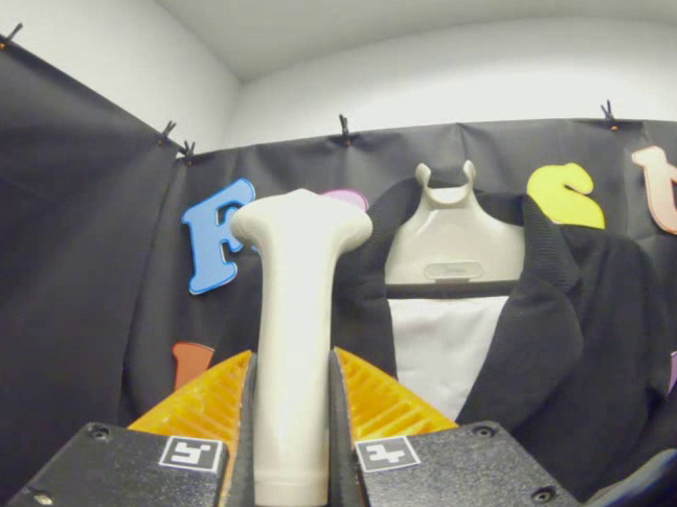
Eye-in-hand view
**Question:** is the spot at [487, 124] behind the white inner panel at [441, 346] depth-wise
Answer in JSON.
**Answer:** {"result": true}

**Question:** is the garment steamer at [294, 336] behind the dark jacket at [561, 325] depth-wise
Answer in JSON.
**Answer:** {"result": false}

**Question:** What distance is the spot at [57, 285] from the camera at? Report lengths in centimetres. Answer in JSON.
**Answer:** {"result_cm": 57.8}

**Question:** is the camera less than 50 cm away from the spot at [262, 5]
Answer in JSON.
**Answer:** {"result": false}

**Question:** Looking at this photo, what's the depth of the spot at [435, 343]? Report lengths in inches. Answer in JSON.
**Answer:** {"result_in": 9.1}

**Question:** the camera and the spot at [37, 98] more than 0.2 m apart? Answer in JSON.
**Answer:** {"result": true}

